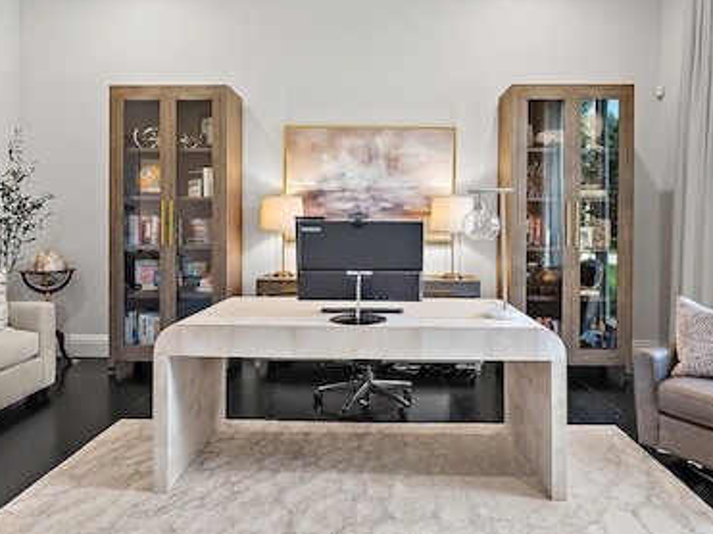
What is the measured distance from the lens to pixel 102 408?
3623mm

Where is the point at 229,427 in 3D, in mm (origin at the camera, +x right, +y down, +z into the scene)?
(-680, 858, 3227)

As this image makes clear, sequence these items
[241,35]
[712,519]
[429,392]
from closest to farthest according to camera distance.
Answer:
[712,519] → [429,392] → [241,35]

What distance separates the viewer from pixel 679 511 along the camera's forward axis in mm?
2273

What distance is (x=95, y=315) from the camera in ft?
15.9

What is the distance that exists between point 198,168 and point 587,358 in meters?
3.17

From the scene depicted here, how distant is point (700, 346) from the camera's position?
8.82ft

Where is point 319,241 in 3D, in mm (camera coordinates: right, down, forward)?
(-160, -121, 2605)

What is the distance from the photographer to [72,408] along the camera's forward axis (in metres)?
3.62

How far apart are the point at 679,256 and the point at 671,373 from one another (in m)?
1.65

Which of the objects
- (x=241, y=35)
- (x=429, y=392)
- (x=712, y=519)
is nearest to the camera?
(x=712, y=519)

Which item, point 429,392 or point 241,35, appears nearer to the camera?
point 429,392

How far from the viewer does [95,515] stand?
2275 mm

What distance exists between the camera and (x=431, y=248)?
4.69 metres

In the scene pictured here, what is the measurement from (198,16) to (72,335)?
109 inches

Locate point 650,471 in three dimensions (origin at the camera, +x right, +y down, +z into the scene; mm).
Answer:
(1324, 913, 2641)

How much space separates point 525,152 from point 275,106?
1.99 metres

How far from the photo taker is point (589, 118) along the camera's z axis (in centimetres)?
409

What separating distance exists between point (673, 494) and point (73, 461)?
104 inches

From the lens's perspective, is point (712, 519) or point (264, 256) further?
point (264, 256)

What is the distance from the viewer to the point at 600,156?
4.11 meters

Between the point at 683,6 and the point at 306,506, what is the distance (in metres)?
4.18
